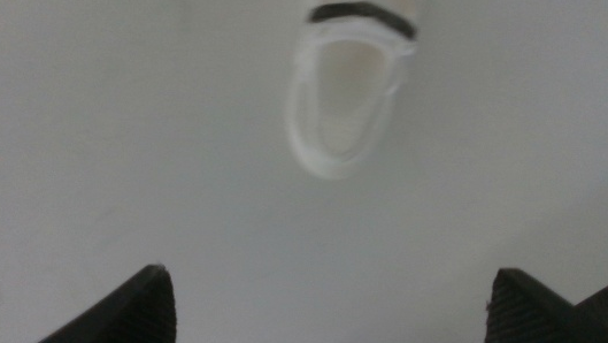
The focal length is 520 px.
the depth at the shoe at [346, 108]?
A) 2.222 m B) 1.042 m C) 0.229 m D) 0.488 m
C)

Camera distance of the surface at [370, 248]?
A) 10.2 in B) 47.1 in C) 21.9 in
A)

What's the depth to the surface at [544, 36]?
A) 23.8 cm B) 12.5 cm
A)

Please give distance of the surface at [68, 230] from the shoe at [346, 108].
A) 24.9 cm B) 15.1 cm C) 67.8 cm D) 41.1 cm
B)

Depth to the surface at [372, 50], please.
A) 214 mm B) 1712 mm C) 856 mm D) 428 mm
A)

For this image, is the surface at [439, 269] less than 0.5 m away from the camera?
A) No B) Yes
B)

